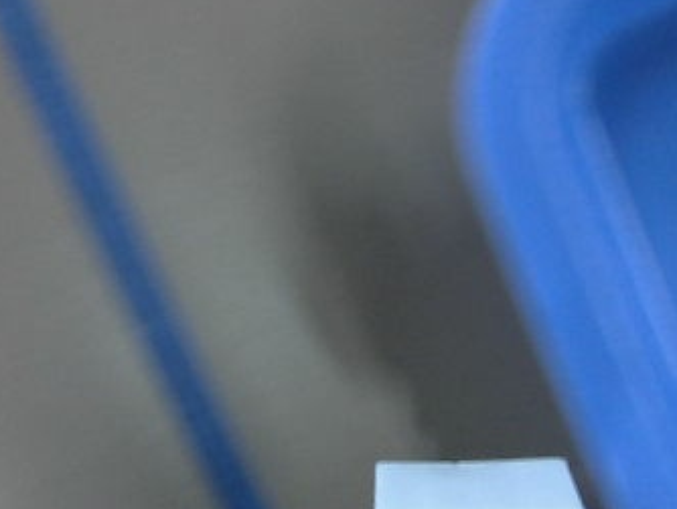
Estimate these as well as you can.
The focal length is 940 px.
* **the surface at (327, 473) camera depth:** 21.6 cm
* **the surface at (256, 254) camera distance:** 20.7 cm
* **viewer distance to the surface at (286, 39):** 19.7 cm
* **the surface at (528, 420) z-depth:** 20.8 cm
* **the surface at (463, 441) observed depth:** 21.1 cm
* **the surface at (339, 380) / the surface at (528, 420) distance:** 4.3 cm
